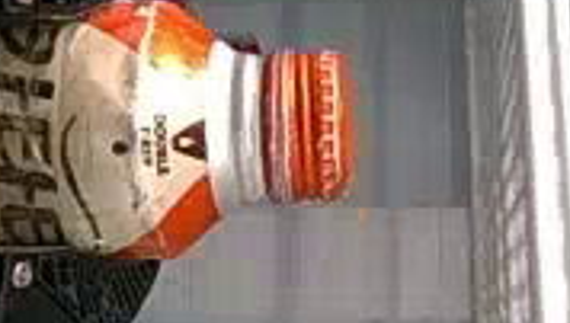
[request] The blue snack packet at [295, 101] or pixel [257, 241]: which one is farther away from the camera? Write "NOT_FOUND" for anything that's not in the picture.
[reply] NOT_FOUND
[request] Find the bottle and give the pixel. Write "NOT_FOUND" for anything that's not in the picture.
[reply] [14, 132]
